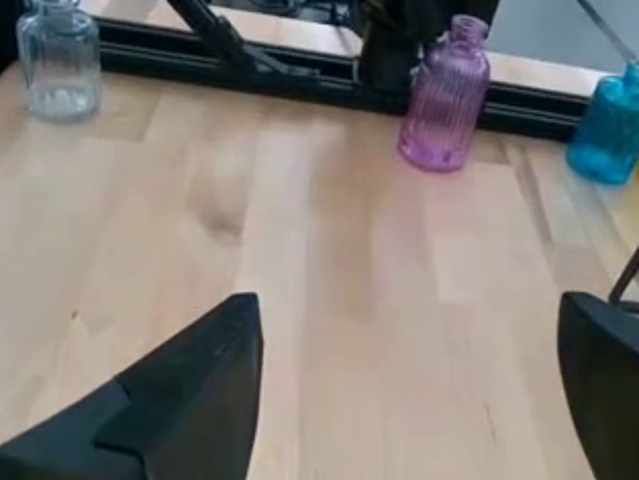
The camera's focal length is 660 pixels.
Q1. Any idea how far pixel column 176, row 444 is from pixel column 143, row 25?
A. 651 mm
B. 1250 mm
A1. A

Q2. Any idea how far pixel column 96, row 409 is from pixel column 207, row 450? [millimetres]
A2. 14 mm

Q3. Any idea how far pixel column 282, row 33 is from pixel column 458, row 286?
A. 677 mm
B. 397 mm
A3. B

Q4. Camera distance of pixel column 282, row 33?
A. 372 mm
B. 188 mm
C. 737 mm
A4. C

